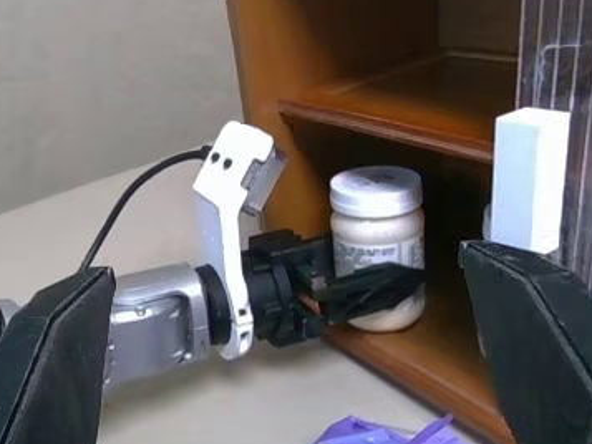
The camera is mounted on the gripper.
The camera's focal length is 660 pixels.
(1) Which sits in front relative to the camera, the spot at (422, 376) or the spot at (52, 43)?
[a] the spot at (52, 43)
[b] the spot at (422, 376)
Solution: [b] the spot at (422, 376)
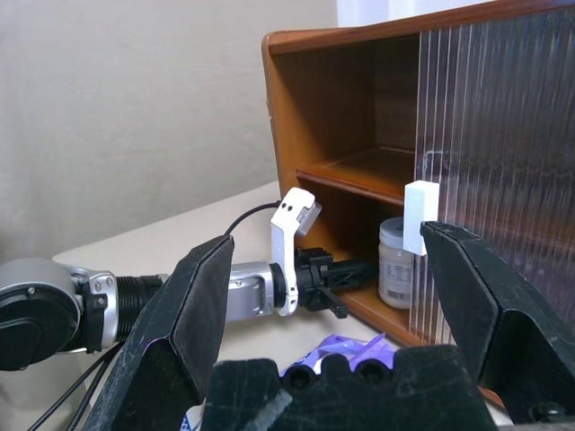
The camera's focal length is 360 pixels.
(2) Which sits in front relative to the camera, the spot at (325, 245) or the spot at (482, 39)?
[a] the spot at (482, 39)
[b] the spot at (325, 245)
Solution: [a] the spot at (482, 39)
